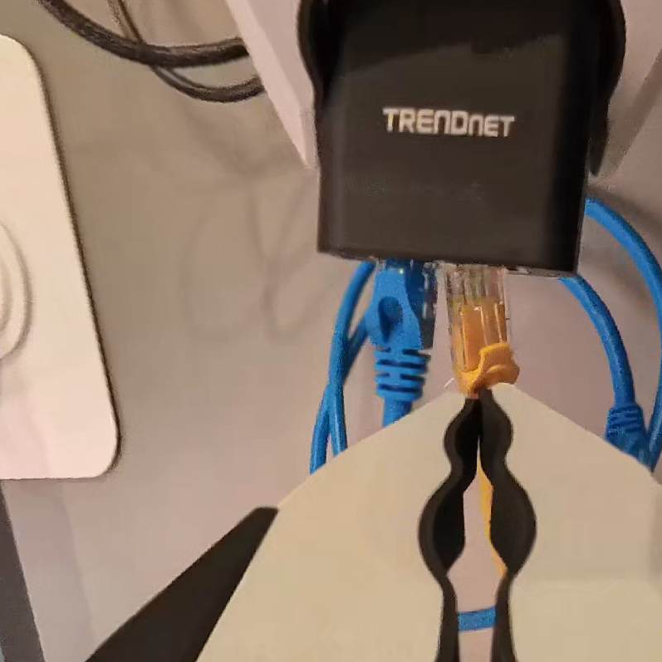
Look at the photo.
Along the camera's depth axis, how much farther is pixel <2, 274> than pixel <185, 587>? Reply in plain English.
Relative to the camera, pixel <2, 274> is deeper than pixel <185, 587> by 33.7 cm.
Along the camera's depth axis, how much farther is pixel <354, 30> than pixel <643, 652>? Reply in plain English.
Relative to the camera, pixel <354, 30> is deeper than pixel <643, 652> by 7.6 cm.
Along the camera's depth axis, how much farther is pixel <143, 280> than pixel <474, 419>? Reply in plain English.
Relative to the camera, pixel <143, 280> is deeper than pixel <474, 419> by 25.5 cm.
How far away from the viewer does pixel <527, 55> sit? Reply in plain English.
The estimated depth of pixel <527, 55> from the camera is 12.4 cm.
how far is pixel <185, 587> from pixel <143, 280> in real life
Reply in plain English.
Straight-line distance, pixel <143, 280> to pixel <185, 587>: 29.8 cm.
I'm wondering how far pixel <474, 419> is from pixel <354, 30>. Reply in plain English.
Between pixel <354, 30> and pixel <474, 419>, the distance is 7.6 cm.
